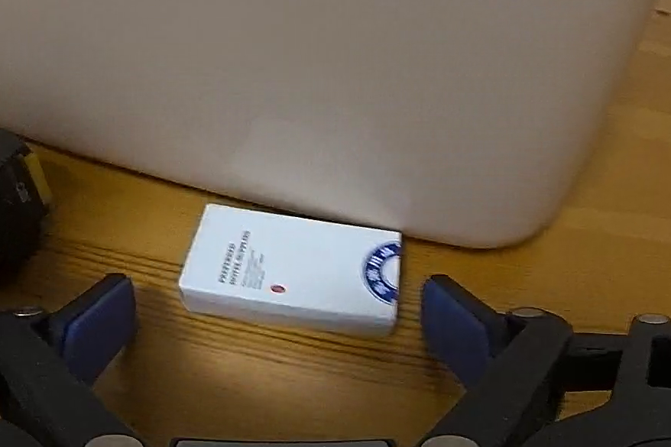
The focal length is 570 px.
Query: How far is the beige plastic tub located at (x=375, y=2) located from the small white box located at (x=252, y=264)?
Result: 3.1 in
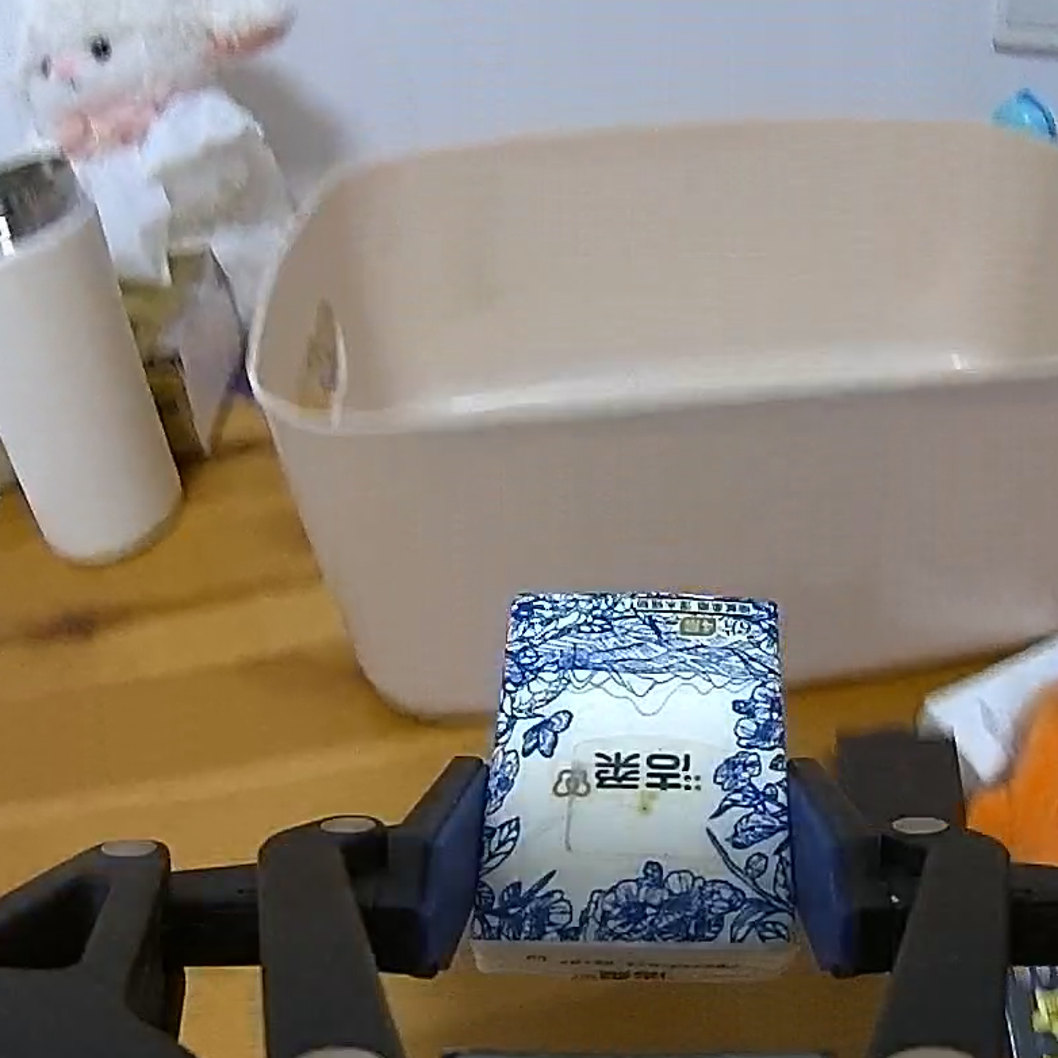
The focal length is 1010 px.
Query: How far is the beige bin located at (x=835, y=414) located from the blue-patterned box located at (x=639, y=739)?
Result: 4.3 in
